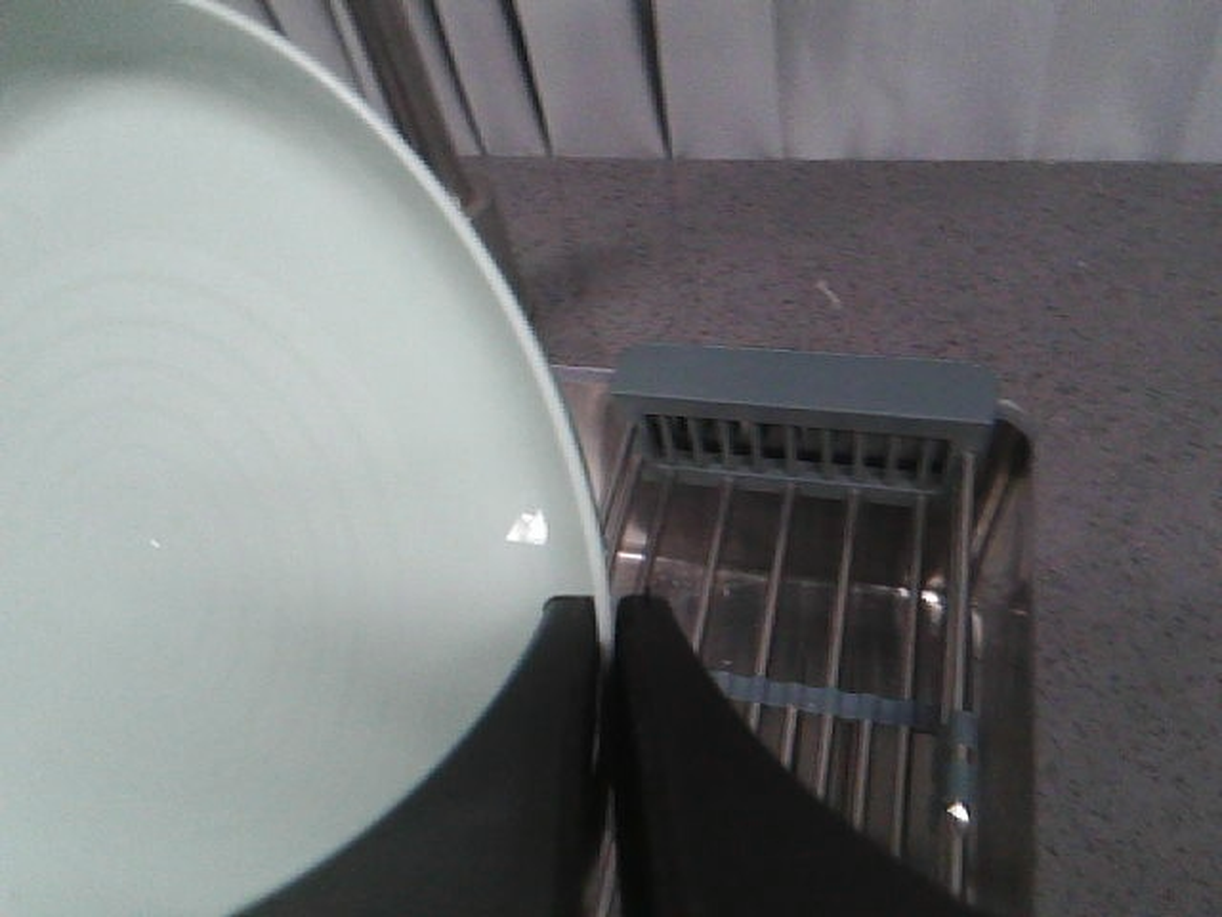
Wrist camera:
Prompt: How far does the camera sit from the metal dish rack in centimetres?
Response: 45.8 cm

